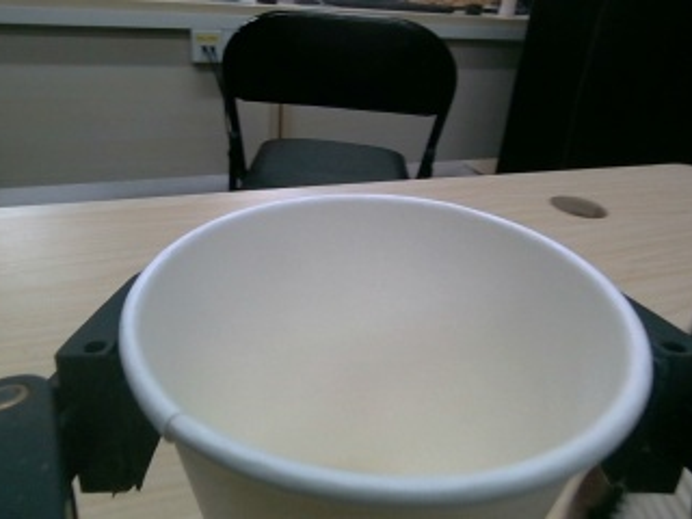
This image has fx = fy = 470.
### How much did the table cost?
Can't tell from the photo.

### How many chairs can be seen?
One chair.

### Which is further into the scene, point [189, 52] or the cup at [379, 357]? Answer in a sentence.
Point [189, 52] lies farther out.

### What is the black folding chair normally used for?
It is normally used for sitting on.

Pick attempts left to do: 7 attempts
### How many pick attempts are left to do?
7 attempts.

